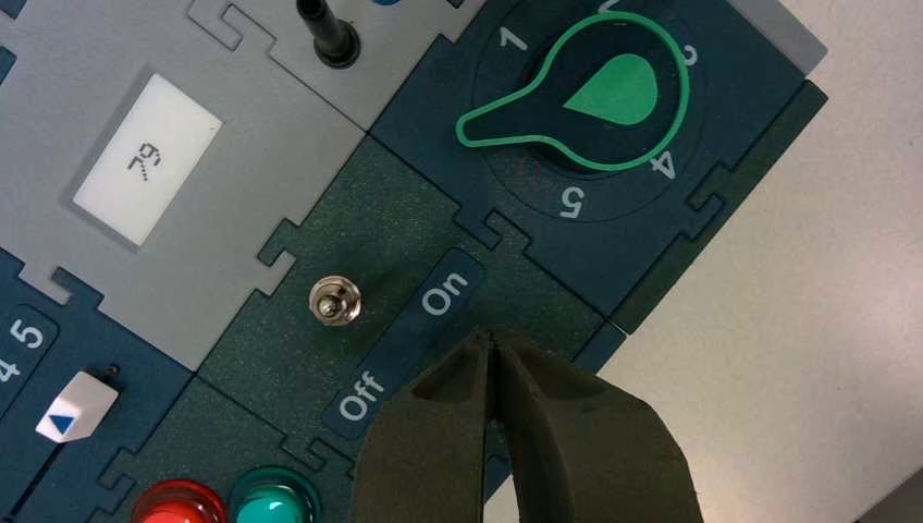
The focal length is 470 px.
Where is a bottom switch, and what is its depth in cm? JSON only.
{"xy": [78, 409], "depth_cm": 14.4}
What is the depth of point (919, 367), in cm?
26.6
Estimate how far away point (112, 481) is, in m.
0.16
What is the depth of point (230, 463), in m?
0.17
